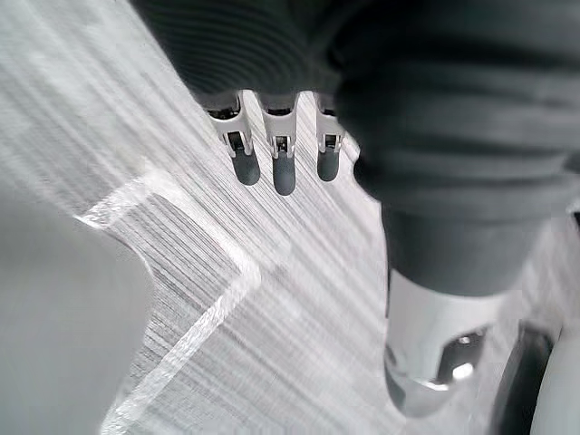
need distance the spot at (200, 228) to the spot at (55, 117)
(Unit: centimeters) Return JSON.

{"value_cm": 27.0}

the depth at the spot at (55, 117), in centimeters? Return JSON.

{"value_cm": 40.9}

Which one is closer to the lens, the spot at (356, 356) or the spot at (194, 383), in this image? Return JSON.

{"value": "spot at (194, 383)"}

